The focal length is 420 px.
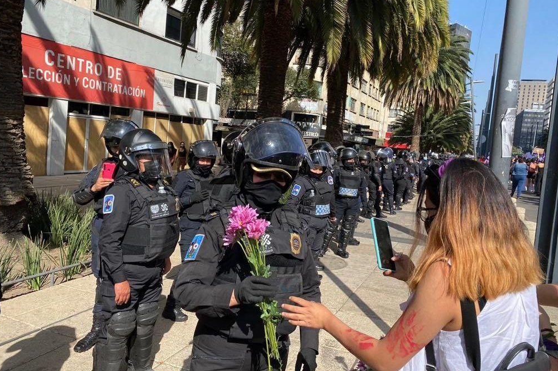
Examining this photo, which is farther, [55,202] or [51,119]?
[51,119]

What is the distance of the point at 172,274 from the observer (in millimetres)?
5952

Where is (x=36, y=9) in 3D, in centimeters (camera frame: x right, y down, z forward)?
(-752, -547, 1314)

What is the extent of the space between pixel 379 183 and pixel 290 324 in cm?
1045

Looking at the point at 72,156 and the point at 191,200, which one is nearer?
the point at 191,200

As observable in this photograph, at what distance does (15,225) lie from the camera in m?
5.76

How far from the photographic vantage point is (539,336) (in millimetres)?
1642

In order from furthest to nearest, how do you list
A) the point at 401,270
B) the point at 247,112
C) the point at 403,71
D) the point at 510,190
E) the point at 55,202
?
the point at 247,112 → the point at 510,190 → the point at 403,71 → the point at 55,202 → the point at 401,270

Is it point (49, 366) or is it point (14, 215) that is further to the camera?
point (14, 215)

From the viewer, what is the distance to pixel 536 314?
159 cm

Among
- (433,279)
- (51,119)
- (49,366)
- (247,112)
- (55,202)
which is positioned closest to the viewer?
(433,279)

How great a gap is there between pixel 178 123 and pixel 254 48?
918 centimetres

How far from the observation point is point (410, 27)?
10.5 meters

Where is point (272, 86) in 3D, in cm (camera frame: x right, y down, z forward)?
(-12, -194, 830)

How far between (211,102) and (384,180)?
11.9 meters

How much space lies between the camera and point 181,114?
2010 centimetres

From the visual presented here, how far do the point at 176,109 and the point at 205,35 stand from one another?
13.4 ft

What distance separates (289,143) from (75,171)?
50.9ft

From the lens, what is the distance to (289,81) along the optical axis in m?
33.3

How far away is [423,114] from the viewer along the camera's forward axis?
3325 cm

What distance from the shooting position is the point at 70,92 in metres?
14.7

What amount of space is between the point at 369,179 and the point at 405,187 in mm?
3617

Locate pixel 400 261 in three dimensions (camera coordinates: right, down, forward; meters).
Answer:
(0.59, 0.37, 2.06)
